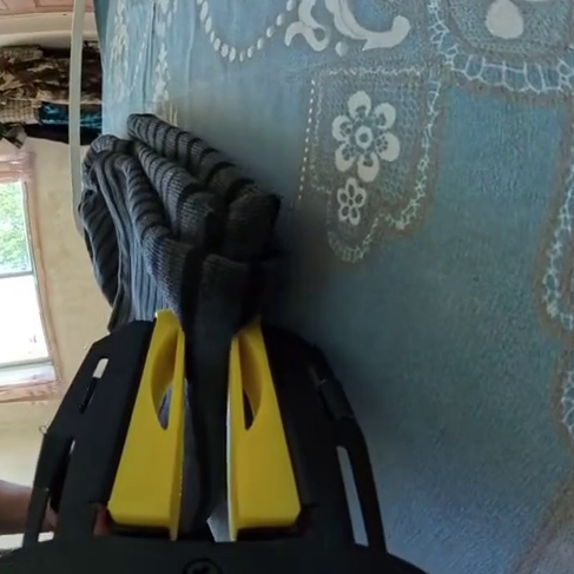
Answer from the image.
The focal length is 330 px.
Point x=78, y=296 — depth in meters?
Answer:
2.61 m
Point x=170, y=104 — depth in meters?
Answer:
0.28 m
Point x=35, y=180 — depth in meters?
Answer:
1.99 m
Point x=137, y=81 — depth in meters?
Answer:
0.38 m
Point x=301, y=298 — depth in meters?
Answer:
0.16 m
